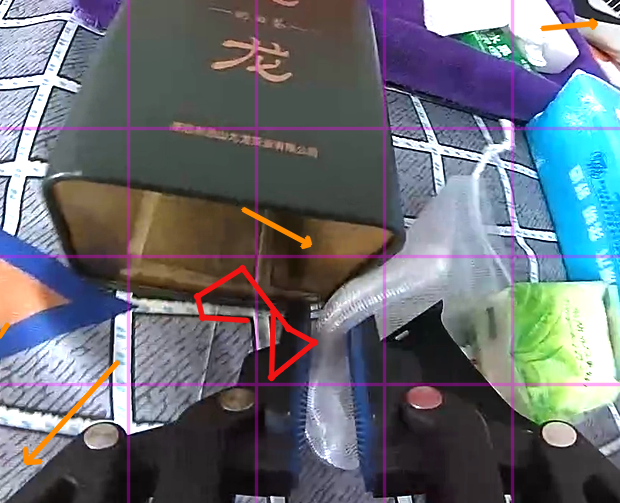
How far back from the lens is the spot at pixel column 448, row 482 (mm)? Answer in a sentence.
The spot at pixel column 448, row 482 appears at a camera distance of 59 millimeters.
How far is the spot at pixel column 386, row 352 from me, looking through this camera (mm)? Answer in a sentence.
From where the picture was taken, the spot at pixel column 386, row 352 is about 100 millimeters away.
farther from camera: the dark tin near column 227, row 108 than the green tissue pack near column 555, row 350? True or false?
False.
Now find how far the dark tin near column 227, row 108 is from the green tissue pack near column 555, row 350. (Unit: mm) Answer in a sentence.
The distance of the green tissue pack near column 555, row 350 from the dark tin near column 227, row 108 is about 142 millimeters.
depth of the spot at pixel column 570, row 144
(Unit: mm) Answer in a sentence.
The z-distance from the camera to the spot at pixel column 570, row 144 is 198 millimeters.
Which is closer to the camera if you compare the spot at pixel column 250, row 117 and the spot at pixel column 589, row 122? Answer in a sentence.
Of the two, the spot at pixel column 250, row 117 and the spot at pixel column 589, row 122, the one nearest the camera is the spot at pixel column 250, row 117.
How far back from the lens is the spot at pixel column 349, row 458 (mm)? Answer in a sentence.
Seen from the camera, the spot at pixel column 349, row 458 lies at a depth of 126 millimeters.
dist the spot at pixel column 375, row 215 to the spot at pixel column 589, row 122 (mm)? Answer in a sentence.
The direct distance between the spot at pixel column 375, row 215 and the spot at pixel column 589, row 122 works out to 168 millimeters.
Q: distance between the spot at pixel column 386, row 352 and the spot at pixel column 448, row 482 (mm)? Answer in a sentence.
The real-world distance between the spot at pixel column 386, row 352 and the spot at pixel column 448, row 482 is approximately 43 millimeters.
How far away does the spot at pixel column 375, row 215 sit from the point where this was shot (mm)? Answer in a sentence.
Measured from the camera, the spot at pixel column 375, row 215 is 91 millimeters away.
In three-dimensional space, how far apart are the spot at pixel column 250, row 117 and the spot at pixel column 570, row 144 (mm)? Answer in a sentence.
The distance from the spot at pixel column 250, row 117 to the spot at pixel column 570, row 144 is 188 millimeters.
